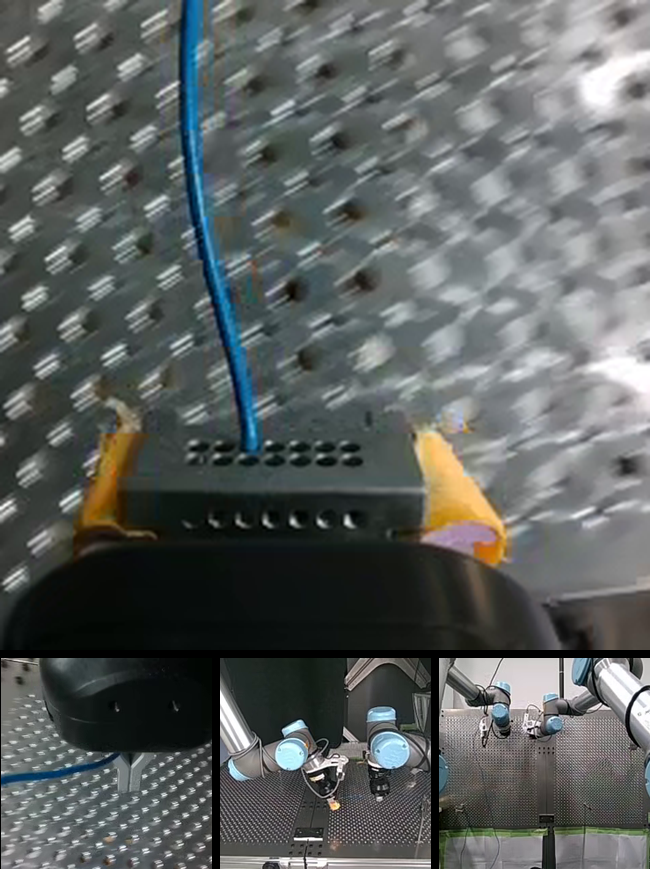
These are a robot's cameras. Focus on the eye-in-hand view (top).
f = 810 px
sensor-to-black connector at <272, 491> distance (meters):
0.11
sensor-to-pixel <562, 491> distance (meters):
0.22
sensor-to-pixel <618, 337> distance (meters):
0.22
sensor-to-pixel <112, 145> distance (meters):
0.23
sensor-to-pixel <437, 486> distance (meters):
0.12
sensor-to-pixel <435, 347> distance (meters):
0.22
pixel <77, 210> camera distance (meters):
0.23
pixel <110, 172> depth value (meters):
0.23
